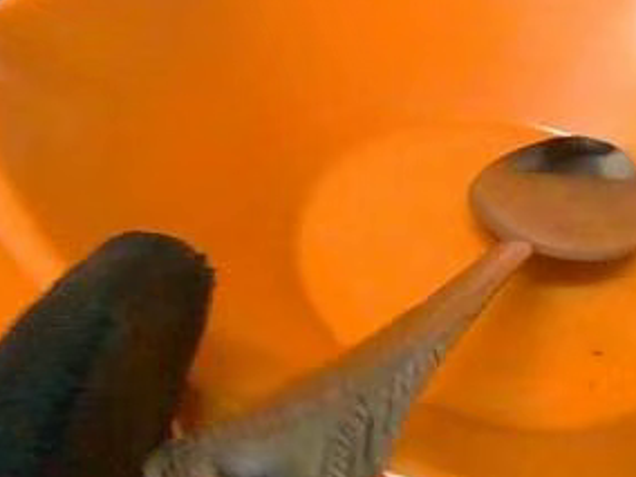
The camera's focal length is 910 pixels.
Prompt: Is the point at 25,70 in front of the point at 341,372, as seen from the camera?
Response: no

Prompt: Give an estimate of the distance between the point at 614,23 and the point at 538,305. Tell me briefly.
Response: Best guess: 8 cm.

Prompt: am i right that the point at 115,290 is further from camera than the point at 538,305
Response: no

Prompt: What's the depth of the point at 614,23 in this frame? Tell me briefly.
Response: Somewhere near 22 cm.

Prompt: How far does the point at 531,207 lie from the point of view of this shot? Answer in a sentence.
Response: The point at 531,207 sits about 20 cm away.

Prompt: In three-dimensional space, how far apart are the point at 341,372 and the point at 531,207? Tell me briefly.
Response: Estimated: 11 cm.

